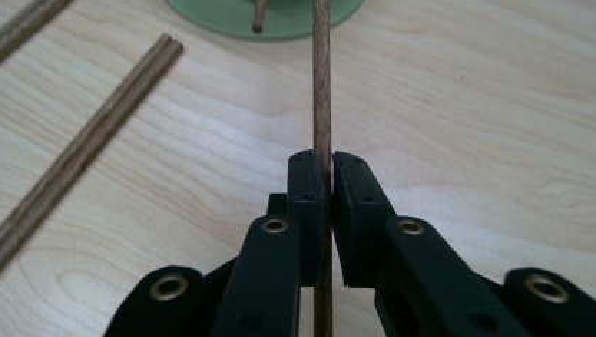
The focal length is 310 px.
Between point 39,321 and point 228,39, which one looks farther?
point 228,39

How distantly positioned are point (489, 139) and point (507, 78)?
2.10 inches

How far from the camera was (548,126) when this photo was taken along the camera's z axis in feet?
0.62

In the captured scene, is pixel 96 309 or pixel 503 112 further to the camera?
pixel 503 112

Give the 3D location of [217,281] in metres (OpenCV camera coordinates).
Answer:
(-0.017, 0.024, 0.065)

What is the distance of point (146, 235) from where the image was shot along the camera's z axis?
14.7cm

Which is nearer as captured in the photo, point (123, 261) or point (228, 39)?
point (123, 261)

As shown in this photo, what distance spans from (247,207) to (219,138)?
0.04 metres

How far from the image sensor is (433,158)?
0.17 meters

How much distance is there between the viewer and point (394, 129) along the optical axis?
0.592ft

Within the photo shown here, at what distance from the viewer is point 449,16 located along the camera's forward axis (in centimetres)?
22.1

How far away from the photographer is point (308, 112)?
0.18 meters

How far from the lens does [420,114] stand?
0.19 metres

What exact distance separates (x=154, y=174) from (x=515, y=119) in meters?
0.21

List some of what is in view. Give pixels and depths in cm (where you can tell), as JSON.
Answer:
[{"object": "green plate", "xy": [211, 17], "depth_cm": 19.8}, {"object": "wooden stick", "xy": [321, 103]}]

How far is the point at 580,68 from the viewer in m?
0.21

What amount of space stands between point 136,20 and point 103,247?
142mm

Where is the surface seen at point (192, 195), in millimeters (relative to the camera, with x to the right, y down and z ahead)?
(-53, 14, 157)
